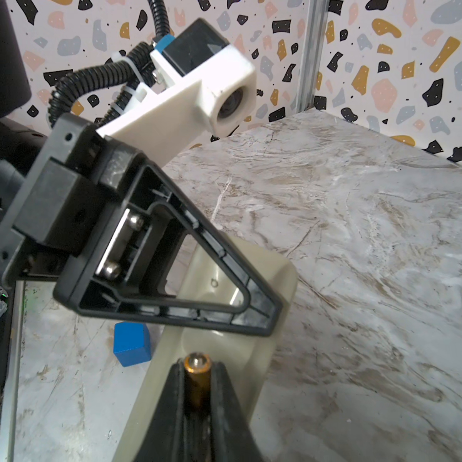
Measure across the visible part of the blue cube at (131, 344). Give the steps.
Actual size ≈ 3.5 cm
Edge pixels: (113, 344), (150, 344)
Size in the image = 150 - 113 = 37 px
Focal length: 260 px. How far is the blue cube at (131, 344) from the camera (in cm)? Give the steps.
Depth = focal length · actual size / size in the image = 260 · 3.5 / 37 = 24.6 cm
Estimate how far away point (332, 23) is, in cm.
60.5
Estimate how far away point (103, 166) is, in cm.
10.5
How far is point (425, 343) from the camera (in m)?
0.250
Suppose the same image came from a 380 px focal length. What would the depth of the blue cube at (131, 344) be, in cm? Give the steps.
Depth = focal length · actual size / size in the image = 380 · 3.5 / 37 = 35.9 cm
